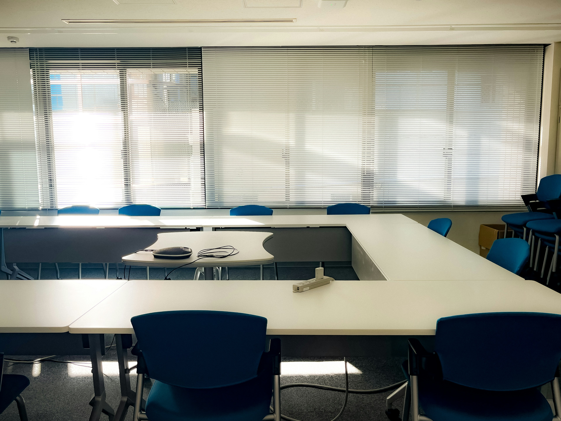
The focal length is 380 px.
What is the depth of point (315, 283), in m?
1.86
